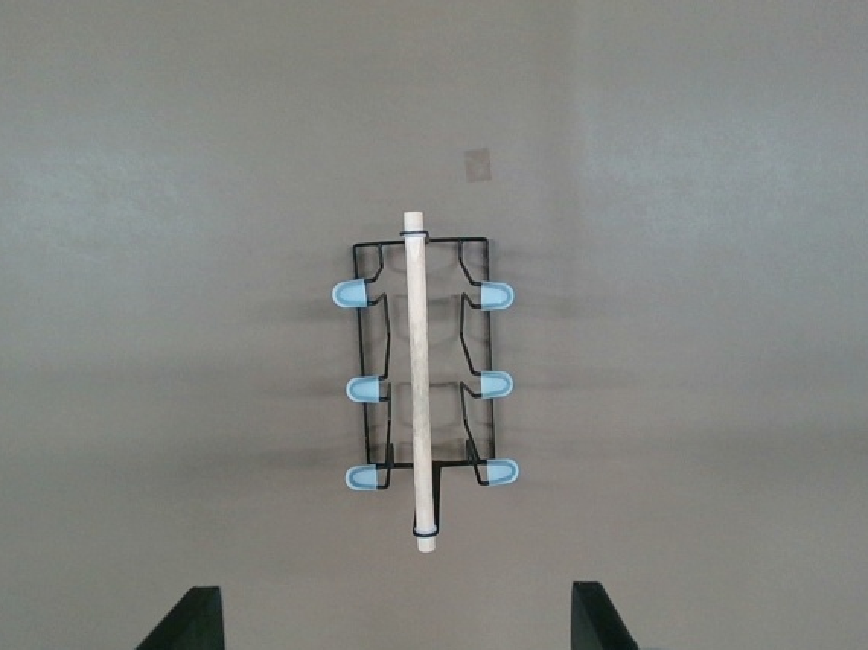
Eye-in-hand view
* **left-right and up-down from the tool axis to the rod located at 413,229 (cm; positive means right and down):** -1, -14
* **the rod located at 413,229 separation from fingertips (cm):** 30
